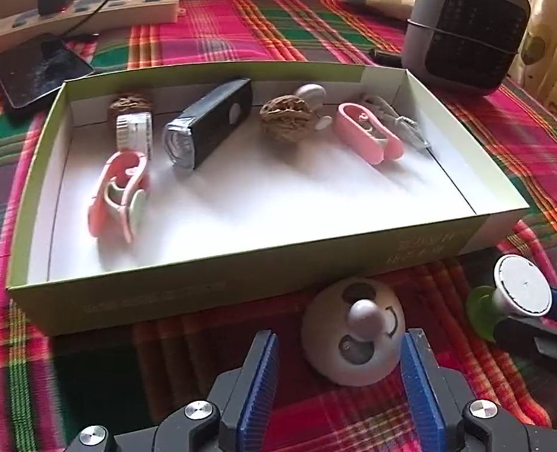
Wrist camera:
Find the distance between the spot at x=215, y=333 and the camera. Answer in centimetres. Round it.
It's about 14 centimetres away.
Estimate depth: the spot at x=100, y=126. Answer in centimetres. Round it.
The depth is 21 centimetres.
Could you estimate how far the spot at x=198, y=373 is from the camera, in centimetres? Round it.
About 13 centimetres.
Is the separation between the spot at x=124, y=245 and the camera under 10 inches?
yes
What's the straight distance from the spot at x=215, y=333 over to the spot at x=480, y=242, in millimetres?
Estimated: 144 millimetres.
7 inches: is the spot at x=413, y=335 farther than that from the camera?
no
